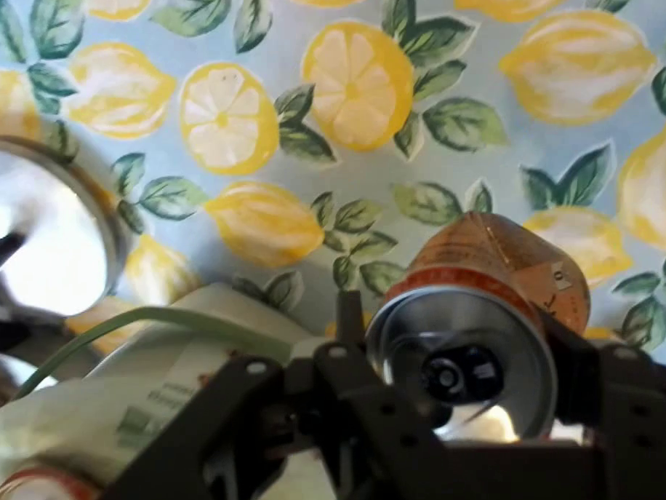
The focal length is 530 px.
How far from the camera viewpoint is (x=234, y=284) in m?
0.445

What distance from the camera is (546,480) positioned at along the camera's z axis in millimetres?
86

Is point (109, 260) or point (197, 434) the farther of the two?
point (109, 260)

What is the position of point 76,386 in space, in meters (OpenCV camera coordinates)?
(-0.130, 0.070, 0.273)

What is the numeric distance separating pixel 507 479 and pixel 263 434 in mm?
51

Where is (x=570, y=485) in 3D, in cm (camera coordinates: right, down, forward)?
(3.8, 3.8, 8.5)

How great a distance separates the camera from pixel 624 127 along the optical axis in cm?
33.8

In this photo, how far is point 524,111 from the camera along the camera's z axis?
1.126 feet

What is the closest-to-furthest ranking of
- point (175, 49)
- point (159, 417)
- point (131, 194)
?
point (159, 417), point (175, 49), point (131, 194)

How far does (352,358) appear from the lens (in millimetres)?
121

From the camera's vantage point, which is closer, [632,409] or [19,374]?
[632,409]

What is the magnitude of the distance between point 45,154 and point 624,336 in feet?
1.532

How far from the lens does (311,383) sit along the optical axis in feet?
0.393

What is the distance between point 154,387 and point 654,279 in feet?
1.127

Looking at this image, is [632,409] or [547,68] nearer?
[632,409]

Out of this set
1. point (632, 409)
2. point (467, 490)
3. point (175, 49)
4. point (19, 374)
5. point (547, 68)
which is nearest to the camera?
point (467, 490)

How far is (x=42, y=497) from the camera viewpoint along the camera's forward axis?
239 millimetres

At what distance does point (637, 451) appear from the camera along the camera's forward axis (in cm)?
8.3

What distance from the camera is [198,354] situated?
0.342 meters

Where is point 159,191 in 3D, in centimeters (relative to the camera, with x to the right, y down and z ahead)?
(-13.4, -4.5, 41.6)

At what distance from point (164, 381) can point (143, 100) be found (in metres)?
0.206

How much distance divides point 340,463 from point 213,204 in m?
0.330

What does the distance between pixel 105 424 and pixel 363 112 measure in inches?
9.58
